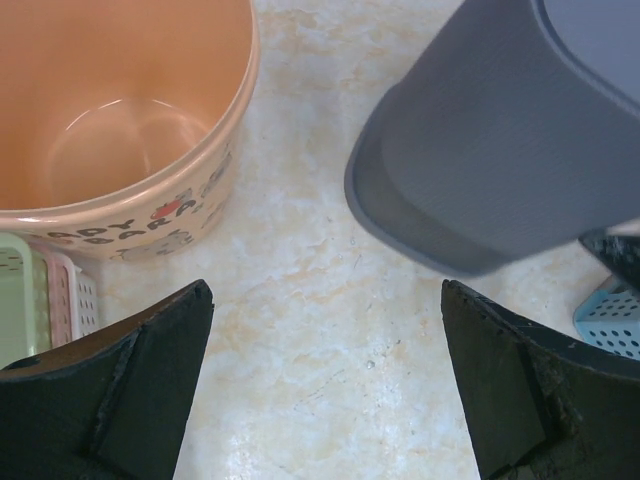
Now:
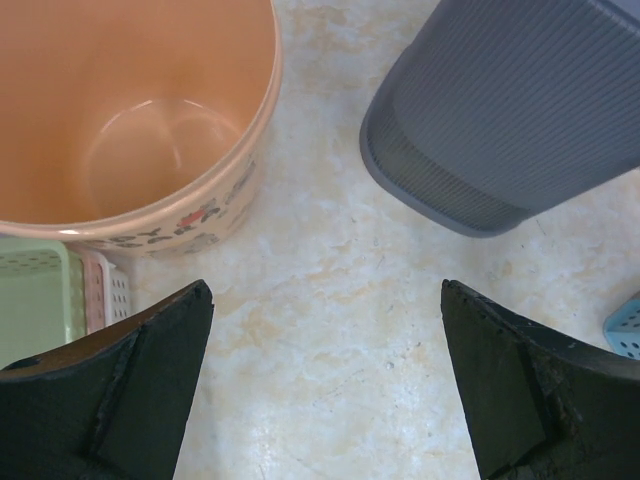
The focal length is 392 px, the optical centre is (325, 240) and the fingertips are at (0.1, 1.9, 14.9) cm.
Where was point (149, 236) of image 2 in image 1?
[121, 229]
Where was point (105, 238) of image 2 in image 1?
[72, 229]
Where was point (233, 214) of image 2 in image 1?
[208, 210]
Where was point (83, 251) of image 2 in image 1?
[47, 251]
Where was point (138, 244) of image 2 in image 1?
[108, 239]
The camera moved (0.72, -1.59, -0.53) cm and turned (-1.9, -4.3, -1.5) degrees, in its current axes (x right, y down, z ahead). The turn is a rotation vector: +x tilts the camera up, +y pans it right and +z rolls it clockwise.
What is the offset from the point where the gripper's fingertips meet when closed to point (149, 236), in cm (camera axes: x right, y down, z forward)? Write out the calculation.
In image 1: (121, 229)
Lens distortion: small
Without the rotation = (121, 229) rotated by (1.9, 4.3, 1.5) degrees = (157, 212)
Shift in y = 212 - 236 = -24 px
Pixels from centre = 212 - 240 = -28 px
Depth = (focal length * move down - pixels from centre * move ahead) / shift = (392 * (-1.59) - (-28) * (-0.53)) / (-24) = (-623.28 - 14.84) / (-24) = -638.12 / (-24) = 26.6 cm
Right of the camera = (x - centre x) * depth / focal length = (149 - 325) * 26.6 / 392 = -11.9 cm
Down from the camera = (y - centre y) * depth / focal length = (236 - 240) * 26.6 / 392 = -0.3 cm
From the fingertips = (right, down, depth) - fingertips = (-11.9, -0.3, 26.6) - (0.1, 1.9, 14.9) = (-12.0, -2.2, 11.7) cm
Is that point where the fingertips would close? no
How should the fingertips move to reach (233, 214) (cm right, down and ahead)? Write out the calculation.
In image 1: (208, 210)
Lens distortion: small
Without the rotation = (208, 210) rotated by (1.9, 4.3, 1.5) degrees = (240, 195)
Shift in y = 195 - 214 = -19 px
Pixels from centre = 195 - 240 = -45 px
Depth = (focal length * move down - pixels from centre * move ahead) / shift = (392 * (-1.59) - (-45) * (-0.53)) / (-19) = (-623.28 - 23.85) / (-19) = -647.13 / (-19) = 34.1 cm
Right of the camera = (x - centre x) * depth / focal length = (233 - 325) * 34.1 / 392 = -8.0 cm
Down from the camera = (y - centre y) * depth / focal length = (214 - 240) * 34.1 / 392 = -2.3 cm
From the fingertips = (right, down, depth) - fingertips = (-8.0, -2.3, 34.1) - (0.1, 1.9, 14.9) = (-8.1, -4.2, 19.2) cm
Is that point where the fingertips would close? no
